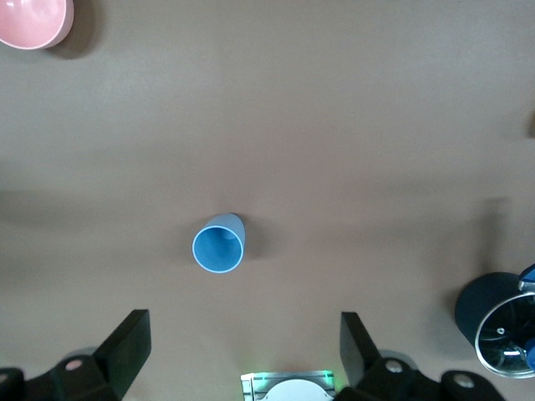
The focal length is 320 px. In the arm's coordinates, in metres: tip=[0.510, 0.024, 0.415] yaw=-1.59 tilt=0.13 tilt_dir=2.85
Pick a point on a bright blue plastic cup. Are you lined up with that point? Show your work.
Bright blue plastic cup: at (218, 246)
Spot straight below the gripper: (268, 178)
Error right in the image ≈ -0.089 m
Error up in the image ≈ -0.114 m
Image right, in the arm's axes = (cos(yaw), sin(yaw)) = (cos(-1.59), sin(-1.59)) = (-0.019, -1.000)
Image up, in the arm's axes = (-sin(yaw), cos(yaw)) = (1.000, -0.019)
Move = error right × image right + error up × image up = -0.089 × (-0.019, -1.000) + (-0.114) × (1.000, -0.019) = (-0.112, 0.091) m
Goal = tip + move = (0.510, 0.024) + (-0.112, 0.091) = (0.398, 0.115) m
Length of the move = √((-0.112)² + 0.091²) = 0.144 m
Lined up (within 0.02 m)? 0.144 ≥ 0.02, so no
